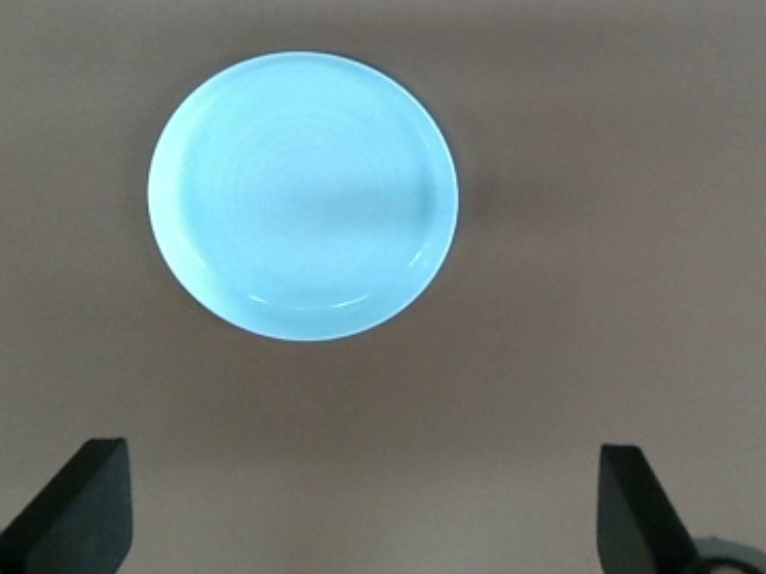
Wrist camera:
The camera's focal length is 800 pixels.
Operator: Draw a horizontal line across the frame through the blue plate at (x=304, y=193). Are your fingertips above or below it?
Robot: below
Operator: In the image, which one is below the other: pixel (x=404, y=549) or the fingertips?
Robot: pixel (x=404, y=549)
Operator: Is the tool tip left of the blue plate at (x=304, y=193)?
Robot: no
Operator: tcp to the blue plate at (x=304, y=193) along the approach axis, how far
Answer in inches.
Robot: about 13.1in
